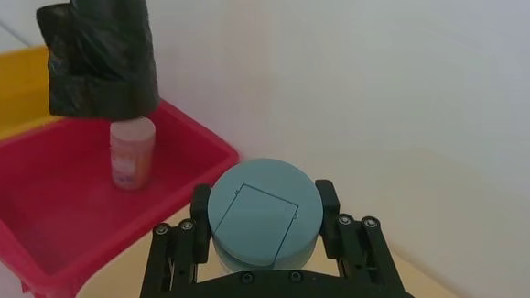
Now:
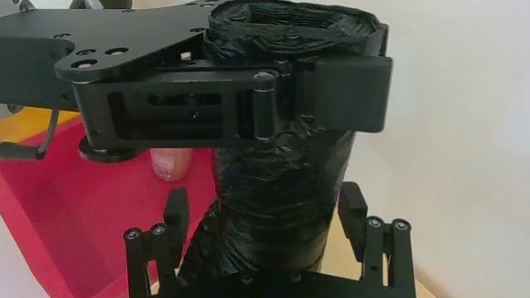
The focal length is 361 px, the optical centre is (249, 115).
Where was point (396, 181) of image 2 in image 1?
[334, 149]
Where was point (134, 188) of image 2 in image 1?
[93, 198]
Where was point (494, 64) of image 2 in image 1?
[384, 25]
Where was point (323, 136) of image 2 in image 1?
moved
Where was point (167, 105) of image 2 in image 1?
moved
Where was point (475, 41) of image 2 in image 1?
[368, 11]
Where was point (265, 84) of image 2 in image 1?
moved
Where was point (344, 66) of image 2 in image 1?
moved
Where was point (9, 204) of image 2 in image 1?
out of view
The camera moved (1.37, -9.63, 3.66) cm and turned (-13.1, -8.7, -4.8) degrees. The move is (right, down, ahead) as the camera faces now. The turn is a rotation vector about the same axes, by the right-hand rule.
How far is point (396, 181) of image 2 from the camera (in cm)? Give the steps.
In image 1: (334, 149)
Lens distortion: small
Without the rotation = (334, 149) rotated by (13.1, 8.7, 4.8) degrees = (395, 75)
Shift in y = 75 - 181 = -106 px
Pixels from centre = 75 - 115 = -40 px
Depth = (focal length * move down - pixels from centre * move ahead) / shift = (361 * (-9.63) - (-40) * 3.66) / (-106) = (-3476.43 - (-146.4)) / (-106) = -3330.03 / (-106) = 31.4 cm
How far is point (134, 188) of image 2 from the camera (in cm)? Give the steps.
In image 1: (93, 198)
Lens distortion: small
Without the rotation = (93, 198) rotated by (13.1, 8.7, 4.8) degrees = (155, 102)
Shift in y = 102 - 188 = -86 px
Pixels from centre = 102 - 115 = -13 px
Depth = (focal length * move down - pixels from centre * move ahead) / shift = (361 * (-9.63) - (-13) * 3.66) / (-86) = (-3476.43 - (-47.58)) / (-86) = -3428.85 / (-86) = 39.9 cm
